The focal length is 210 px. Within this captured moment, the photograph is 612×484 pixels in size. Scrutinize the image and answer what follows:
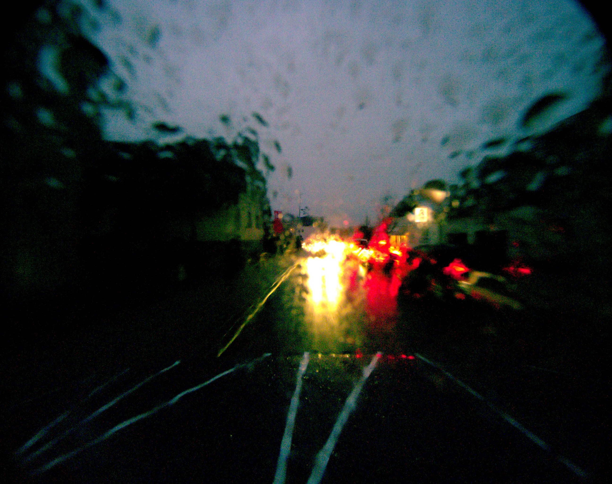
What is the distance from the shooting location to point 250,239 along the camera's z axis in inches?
634

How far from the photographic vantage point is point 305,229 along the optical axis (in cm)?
6505

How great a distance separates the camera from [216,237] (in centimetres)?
1218

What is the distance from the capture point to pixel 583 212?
914 cm

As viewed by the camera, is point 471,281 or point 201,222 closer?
point 471,281

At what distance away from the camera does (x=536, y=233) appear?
11.0m

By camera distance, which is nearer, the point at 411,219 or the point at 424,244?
the point at 424,244

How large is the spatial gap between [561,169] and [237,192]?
17.1m

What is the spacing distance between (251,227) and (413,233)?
18.8 m

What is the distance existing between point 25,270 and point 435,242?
22.9 meters

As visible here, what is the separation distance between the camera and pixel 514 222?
12152mm

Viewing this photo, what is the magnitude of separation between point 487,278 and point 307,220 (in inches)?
2488

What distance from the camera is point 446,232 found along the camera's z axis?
18.1 meters

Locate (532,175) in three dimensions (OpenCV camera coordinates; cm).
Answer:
(1315, -401, 1257)

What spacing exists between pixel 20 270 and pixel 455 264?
9523mm

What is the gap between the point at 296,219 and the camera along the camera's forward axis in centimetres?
6897

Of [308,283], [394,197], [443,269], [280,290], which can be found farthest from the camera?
[394,197]

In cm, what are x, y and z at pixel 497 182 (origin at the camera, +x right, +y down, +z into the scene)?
(1332, -430, 1503)

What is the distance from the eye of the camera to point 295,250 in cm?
2779

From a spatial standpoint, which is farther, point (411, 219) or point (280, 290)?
point (411, 219)

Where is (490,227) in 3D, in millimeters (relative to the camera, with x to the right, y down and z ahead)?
(11712, -1063, 13769)

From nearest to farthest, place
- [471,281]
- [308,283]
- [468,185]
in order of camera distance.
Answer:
[471,281], [308,283], [468,185]

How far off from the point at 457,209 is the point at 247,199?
16180 millimetres
